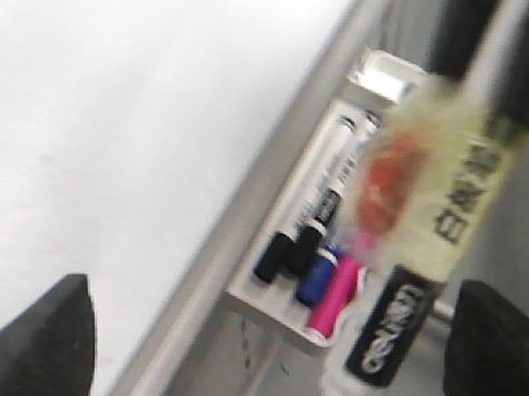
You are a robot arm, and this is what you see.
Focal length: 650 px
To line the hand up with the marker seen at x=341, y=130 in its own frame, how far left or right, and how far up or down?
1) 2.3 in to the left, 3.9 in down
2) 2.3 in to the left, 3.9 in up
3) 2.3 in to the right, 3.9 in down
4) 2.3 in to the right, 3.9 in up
3) 2.3 in to the right, 3.9 in down
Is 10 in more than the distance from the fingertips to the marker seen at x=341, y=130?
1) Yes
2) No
2) No
